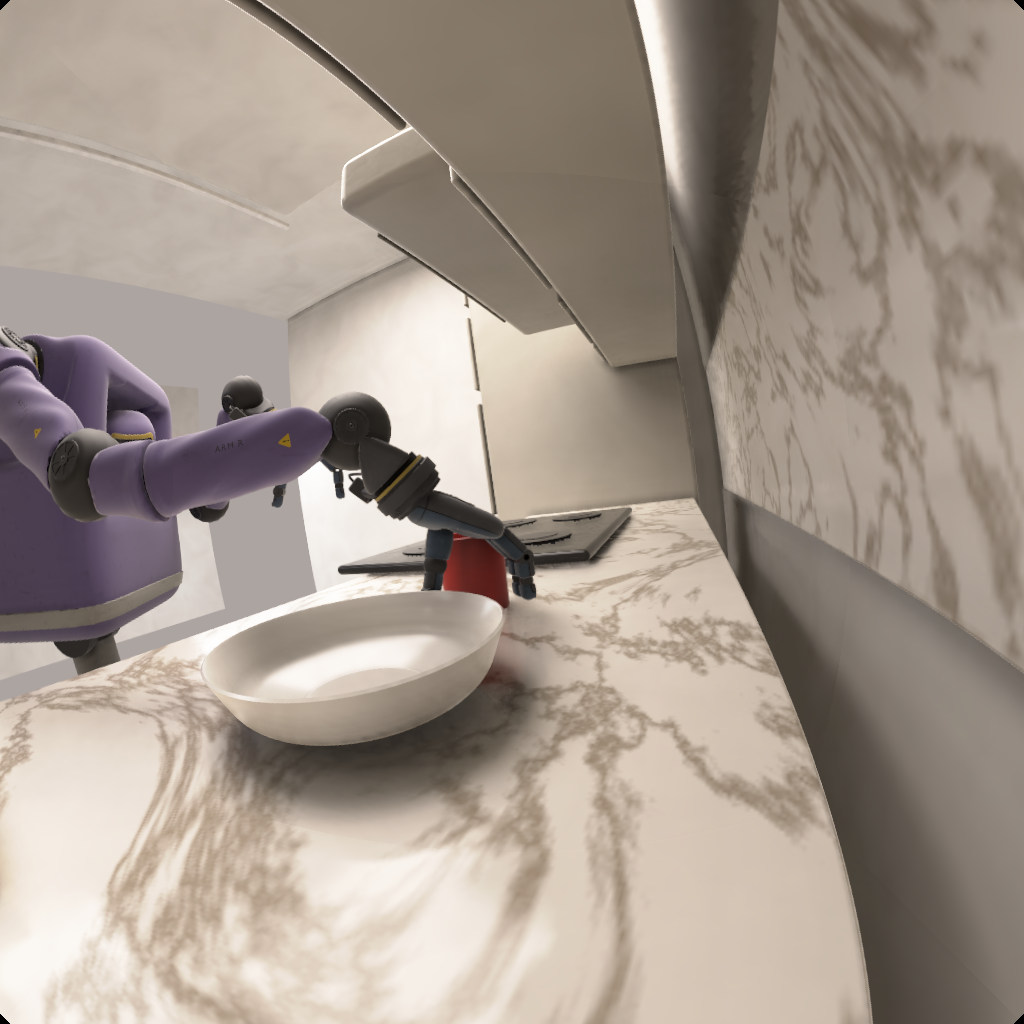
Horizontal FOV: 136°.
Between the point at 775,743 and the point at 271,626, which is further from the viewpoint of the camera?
the point at 271,626

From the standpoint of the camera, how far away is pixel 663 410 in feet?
5.13

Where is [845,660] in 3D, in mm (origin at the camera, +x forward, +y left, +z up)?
(543, -558, -249)

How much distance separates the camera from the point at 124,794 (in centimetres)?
13.9

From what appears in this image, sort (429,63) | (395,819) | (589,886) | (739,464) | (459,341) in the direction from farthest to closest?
(459,341) > (739,464) > (429,63) > (395,819) > (589,886)

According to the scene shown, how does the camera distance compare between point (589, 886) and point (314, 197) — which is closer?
point (589, 886)

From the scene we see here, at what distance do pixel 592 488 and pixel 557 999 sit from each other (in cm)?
168.2

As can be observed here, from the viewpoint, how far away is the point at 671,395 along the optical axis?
60.82 inches

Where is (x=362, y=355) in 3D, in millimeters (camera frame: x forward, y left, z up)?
(3253, 1229, 1287)

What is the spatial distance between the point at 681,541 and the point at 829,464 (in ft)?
1.04

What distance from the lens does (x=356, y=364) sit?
10.775 feet

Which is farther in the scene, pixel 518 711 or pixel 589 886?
pixel 518 711

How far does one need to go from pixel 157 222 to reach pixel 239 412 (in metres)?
2.65

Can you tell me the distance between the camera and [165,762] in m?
0.18

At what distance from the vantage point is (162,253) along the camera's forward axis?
6.183 feet

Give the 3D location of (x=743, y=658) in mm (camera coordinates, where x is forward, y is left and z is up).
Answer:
(261, -162, -102)

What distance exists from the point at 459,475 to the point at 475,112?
2.74 m

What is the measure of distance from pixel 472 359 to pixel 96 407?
1.61 m

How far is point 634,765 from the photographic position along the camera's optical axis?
0.584ft

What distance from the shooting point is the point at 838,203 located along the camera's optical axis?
247 millimetres

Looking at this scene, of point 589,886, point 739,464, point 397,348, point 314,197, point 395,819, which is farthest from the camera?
point 397,348

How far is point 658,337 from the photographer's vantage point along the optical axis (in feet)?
4.12

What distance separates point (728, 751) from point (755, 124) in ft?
2.85
